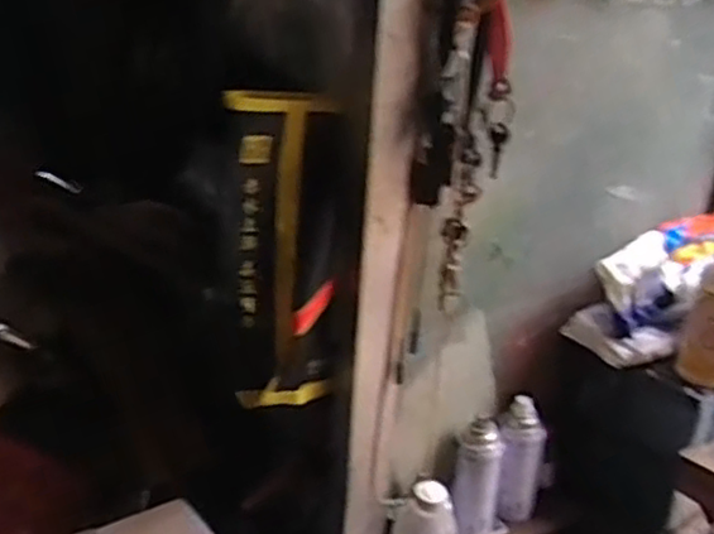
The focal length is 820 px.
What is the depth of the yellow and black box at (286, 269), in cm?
77.3
